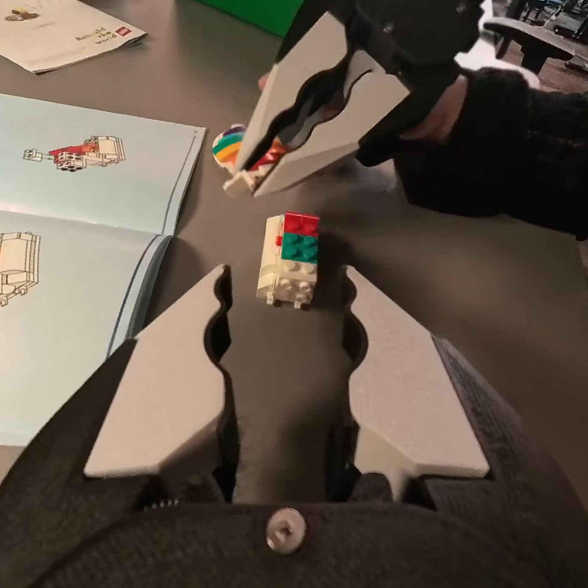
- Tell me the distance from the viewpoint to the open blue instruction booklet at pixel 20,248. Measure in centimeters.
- 16.2 cm
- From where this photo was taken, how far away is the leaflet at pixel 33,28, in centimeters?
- 33.0 cm
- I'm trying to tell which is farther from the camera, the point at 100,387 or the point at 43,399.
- The point at 43,399
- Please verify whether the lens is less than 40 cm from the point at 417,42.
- Yep
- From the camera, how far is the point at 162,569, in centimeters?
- 4.5 cm
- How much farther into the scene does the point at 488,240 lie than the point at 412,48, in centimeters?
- 7.6 cm
